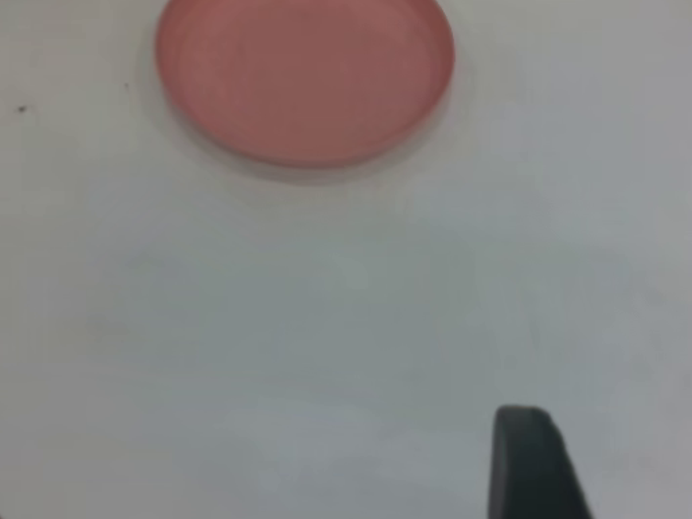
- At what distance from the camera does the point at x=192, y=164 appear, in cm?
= 52
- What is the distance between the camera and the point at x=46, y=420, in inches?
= 17
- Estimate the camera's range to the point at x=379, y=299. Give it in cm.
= 48
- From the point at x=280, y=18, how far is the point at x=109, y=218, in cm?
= 20
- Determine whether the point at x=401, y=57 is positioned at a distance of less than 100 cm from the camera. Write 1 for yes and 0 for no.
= 1
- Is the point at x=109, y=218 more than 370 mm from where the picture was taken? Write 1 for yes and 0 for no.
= 1
